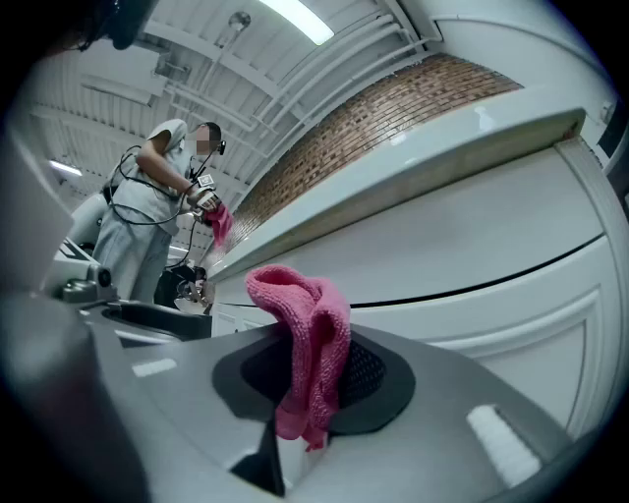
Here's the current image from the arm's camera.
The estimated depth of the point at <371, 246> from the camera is 147 mm.
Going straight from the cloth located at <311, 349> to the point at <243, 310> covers 313 mm.
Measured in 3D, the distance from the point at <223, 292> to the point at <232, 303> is 118 mm.
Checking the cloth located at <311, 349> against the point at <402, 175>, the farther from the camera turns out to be the point at <402, 175>.
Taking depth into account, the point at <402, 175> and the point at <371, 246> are 73 mm apart.
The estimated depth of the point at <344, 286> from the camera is 157 mm.
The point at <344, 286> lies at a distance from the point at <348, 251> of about 40 mm.
